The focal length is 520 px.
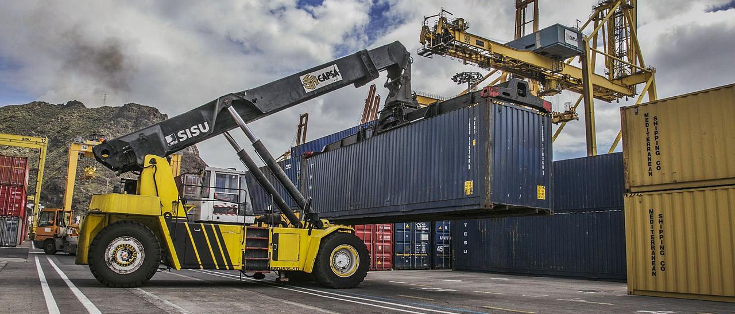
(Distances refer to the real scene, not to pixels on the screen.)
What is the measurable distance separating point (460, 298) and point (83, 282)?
8.10 m

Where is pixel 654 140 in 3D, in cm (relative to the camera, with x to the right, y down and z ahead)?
(694, -40, 1260)

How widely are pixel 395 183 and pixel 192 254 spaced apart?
5233mm

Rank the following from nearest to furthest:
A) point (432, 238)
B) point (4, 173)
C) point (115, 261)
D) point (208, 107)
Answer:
point (115, 261) < point (208, 107) < point (432, 238) < point (4, 173)

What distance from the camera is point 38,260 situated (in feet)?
68.5

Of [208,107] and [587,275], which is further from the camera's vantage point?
[587,275]

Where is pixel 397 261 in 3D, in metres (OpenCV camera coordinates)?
(1.35, 4.80, 23.83)

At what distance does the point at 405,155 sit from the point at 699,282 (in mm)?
7089

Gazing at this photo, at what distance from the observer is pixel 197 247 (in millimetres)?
10922

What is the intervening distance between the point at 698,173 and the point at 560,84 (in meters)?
17.5

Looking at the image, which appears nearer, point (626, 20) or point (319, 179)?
point (319, 179)

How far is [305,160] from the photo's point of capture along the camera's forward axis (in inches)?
733

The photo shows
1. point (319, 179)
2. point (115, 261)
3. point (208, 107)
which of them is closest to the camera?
point (115, 261)

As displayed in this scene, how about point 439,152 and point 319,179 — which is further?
point 319,179

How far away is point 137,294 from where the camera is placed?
9125mm

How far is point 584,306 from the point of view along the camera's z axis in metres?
9.83

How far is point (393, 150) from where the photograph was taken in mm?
13742

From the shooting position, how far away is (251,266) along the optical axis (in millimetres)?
11336

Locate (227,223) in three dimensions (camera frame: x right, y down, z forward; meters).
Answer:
(-3.13, 1.49, 11.61)

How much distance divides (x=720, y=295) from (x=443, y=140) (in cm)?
668

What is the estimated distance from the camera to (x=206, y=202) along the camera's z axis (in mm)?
11547

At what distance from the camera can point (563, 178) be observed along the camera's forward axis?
2019 cm

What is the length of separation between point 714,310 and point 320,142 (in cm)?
2419
